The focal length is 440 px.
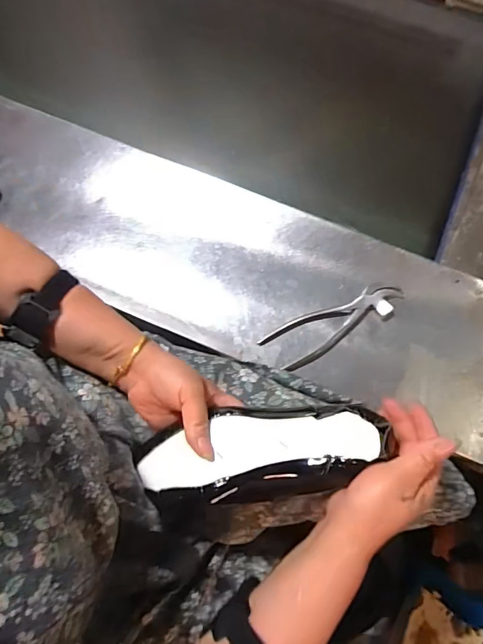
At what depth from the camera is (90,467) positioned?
0.32 meters

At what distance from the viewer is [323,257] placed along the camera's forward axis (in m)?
0.58

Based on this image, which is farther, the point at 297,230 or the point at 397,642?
the point at 397,642

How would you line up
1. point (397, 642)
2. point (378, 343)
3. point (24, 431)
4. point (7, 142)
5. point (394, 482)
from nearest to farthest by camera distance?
point (24, 431) → point (394, 482) → point (378, 343) → point (7, 142) → point (397, 642)

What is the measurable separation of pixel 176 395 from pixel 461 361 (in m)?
0.36

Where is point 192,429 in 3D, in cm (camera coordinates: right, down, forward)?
(-4.5, 10.0, 40.6)

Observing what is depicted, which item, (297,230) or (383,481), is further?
(297,230)

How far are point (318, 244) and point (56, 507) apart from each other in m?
0.44

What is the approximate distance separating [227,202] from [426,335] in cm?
31.6

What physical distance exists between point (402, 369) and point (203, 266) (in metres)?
0.29

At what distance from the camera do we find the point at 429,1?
74.6cm

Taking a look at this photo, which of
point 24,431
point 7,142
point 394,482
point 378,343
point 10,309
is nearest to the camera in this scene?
point 24,431

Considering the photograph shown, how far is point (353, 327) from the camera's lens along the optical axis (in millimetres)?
565

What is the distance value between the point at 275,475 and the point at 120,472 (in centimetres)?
14.2

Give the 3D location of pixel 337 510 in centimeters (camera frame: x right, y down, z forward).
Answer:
(8.0, 15.6, 36.5)

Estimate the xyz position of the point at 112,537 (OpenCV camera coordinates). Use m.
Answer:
(-0.101, 0.168, 0.344)

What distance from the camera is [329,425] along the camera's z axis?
0.41 metres

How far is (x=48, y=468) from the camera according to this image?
0.29 m

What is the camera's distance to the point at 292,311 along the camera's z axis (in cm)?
56.9

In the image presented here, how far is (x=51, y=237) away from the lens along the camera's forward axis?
23.74 inches

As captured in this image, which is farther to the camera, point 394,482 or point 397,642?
point 397,642

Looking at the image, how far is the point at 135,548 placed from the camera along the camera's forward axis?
1.284 feet

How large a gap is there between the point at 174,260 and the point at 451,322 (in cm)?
36.9
